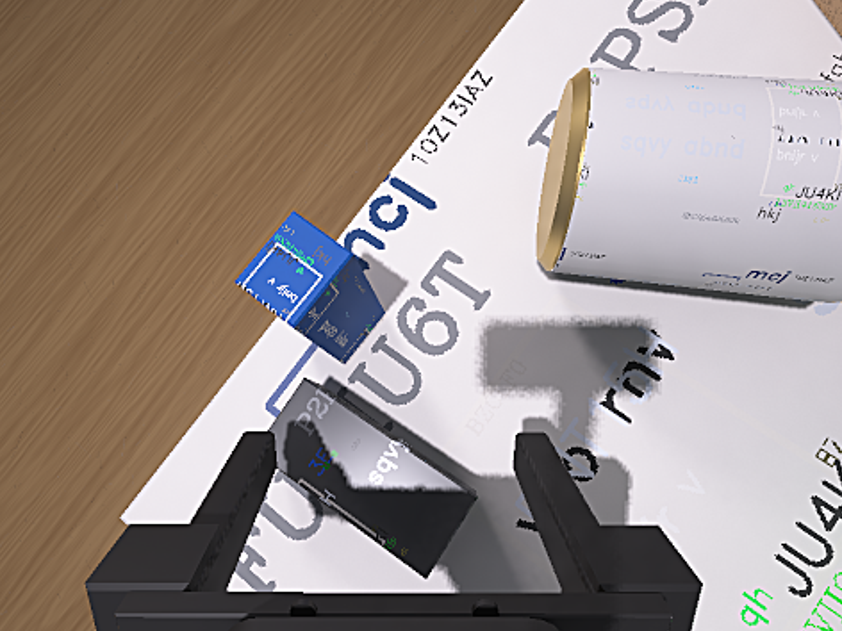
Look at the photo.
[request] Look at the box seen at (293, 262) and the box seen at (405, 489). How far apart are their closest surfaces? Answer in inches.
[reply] 0.5 inches.
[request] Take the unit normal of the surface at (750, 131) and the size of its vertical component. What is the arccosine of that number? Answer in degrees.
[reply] 2 deg.
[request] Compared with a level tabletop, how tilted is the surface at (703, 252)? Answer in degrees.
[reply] 64 deg.
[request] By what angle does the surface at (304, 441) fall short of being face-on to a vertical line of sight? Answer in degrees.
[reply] 0 deg.
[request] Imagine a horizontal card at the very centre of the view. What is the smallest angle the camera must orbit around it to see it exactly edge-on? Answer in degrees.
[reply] 75 deg.
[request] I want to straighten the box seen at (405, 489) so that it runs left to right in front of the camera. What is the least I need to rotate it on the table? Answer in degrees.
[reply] 33 deg.
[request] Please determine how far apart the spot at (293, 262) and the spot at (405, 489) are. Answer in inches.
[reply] 3.6 inches.
